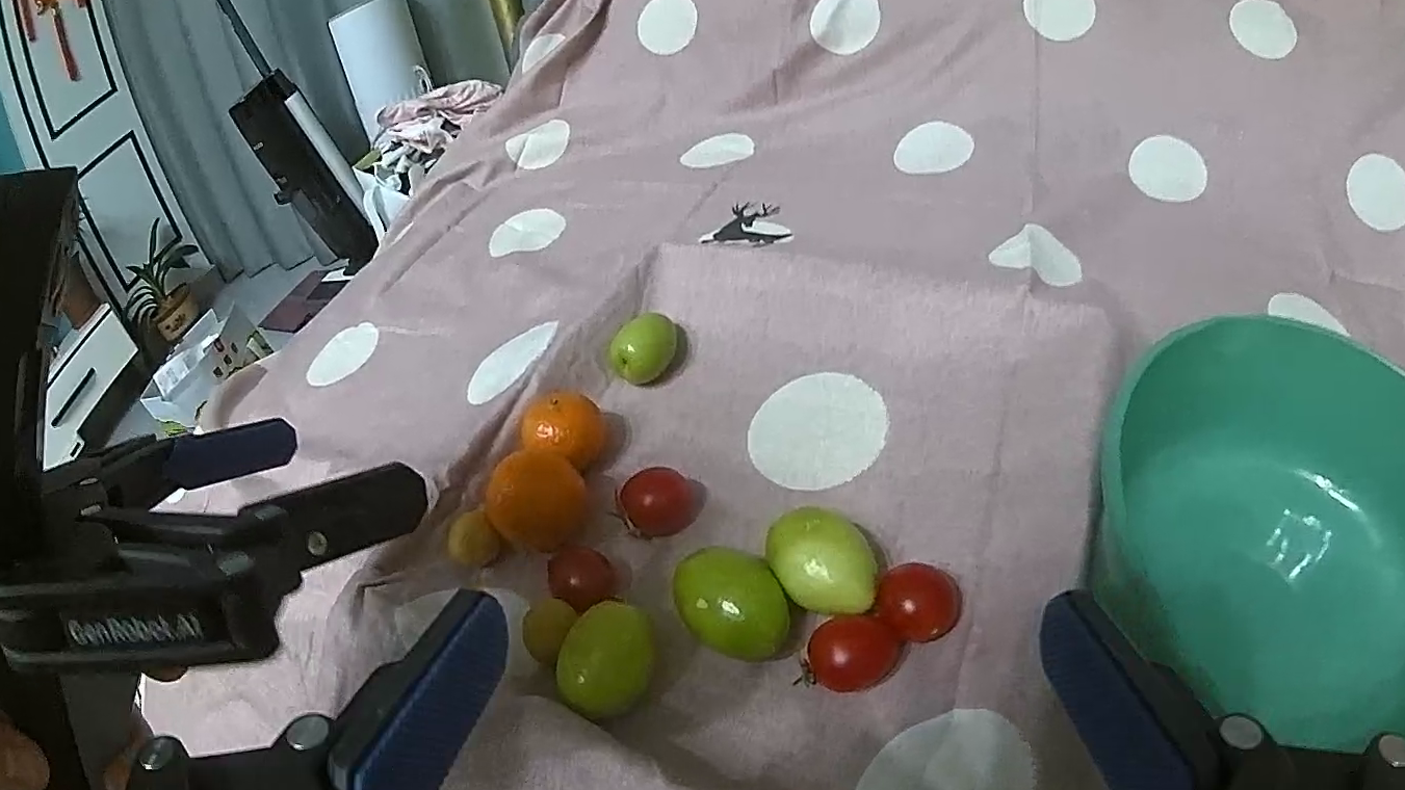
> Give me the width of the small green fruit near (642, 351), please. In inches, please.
It measures about 1.6 inches.
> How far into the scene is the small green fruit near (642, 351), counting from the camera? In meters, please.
Roughly 0.337 meters from the viewpoint.
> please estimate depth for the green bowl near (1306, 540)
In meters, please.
Looks like 0.214 meters.
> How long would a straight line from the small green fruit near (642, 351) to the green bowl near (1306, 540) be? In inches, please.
Just about 13.8 inches.
